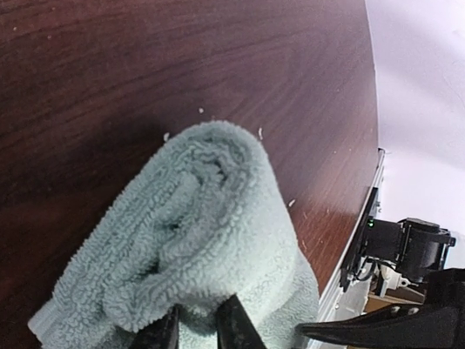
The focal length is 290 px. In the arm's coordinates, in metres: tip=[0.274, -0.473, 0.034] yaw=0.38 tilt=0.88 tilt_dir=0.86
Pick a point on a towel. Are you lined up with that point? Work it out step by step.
Towel: pixel (197, 234)
Spot straight below the gripper: (152, 280)
Gap right in the image ≈ -0.011 m, after correcting for the viewing angle (in raw pixels, the point is right of the landing spot)
Gap up in the image ≈ 0.032 m
Image right, in the arm's axes = (cos(yaw), sin(yaw)) = (cos(0.38), sin(0.38)) = (0.929, 0.371)
Image up, in the arm's axes = (-sin(yaw), cos(yaw)) = (-0.371, 0.929)
Move = gap right × image right + gap up × image up = -0.011 × (0.929, 0.371) + 0.032 × (-0.371, 0.929) = (-0.022, 0.026) m
New position = tip + move = (0.274, -0.473) + (-0.022, 0.026) = (0.252, -0.447) m
Length of the move = √((-0.022)² + 0.026²) = 0.034 m
Lined up (within 0.02 m)? 0.034 ≥ 0.02, so no
